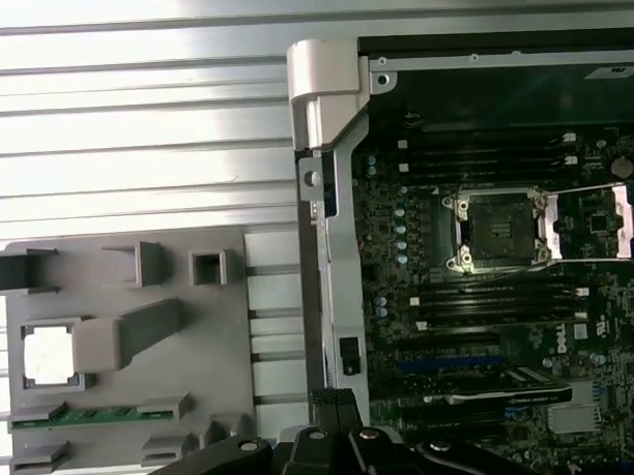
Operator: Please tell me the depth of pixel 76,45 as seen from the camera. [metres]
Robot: 0.384
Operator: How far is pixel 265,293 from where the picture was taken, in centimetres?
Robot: 38.1
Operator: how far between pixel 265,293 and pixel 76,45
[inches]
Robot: 11.7
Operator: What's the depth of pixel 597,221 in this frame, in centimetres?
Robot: 37.5
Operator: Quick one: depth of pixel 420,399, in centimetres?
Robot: 29.9
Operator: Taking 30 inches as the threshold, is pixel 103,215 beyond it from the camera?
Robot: no
